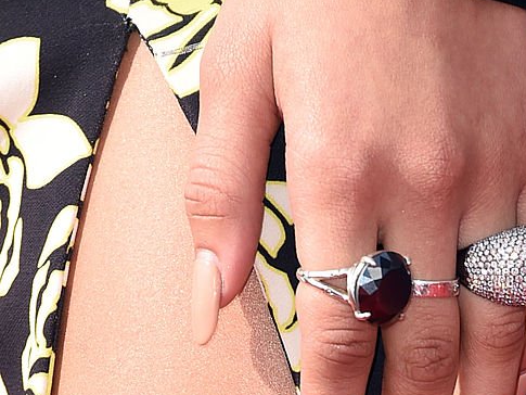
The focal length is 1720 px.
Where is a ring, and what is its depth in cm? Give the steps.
Pixel: (377, 285)
Edge pixels: (297, 278), (458, 291)
Size in pixels = √((458 − 297)² + (291 − 278)²) = 162 px
Physical size ≈ 4.2 cm
Depth = focal length × physical size / size in pixels = 1720 × 4.2 / 162 = 44.6 cm
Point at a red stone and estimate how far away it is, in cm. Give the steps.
Pixel: (383, 287)
Edge pixels: (375, 323), (393, 251)
Size in pixels = √((393 − 375)² + (323 − 251)²) = 74 px
Physical size ≈ 2.0 cm
Depth = focal length × physical size / size in pixels = 1720 × 2.0 / 74 = 46.5 cm
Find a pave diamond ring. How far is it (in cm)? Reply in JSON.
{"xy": [512, 266], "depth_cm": 46.9}
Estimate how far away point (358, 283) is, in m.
0.454
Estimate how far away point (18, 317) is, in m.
0.538
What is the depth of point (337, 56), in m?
0.458
